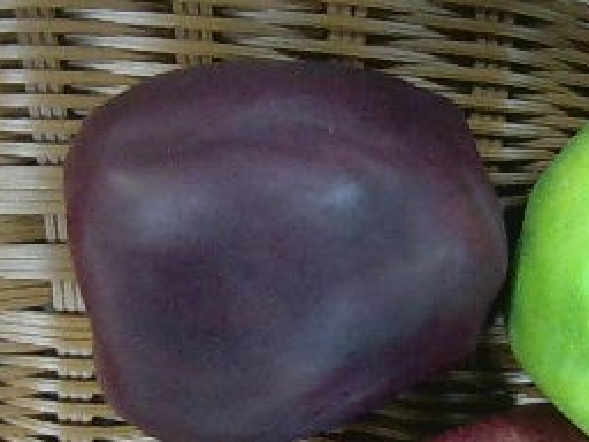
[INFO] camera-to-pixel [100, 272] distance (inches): 7.9
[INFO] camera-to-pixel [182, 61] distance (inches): 10.0
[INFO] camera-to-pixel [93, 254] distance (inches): 7.9
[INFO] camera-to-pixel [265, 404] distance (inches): 7.9
